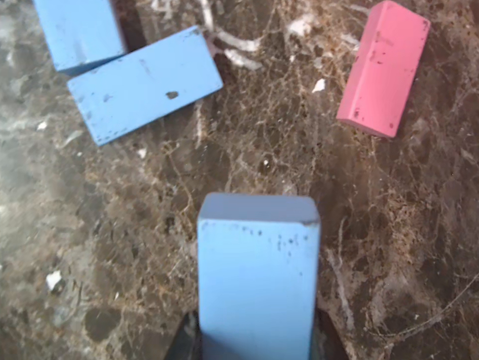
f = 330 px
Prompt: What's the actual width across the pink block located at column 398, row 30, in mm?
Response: 31 millimetres

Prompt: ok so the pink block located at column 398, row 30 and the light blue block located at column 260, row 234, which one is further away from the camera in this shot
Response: The pink block

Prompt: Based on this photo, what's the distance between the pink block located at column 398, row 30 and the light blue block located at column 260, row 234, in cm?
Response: 13.8 centimetres

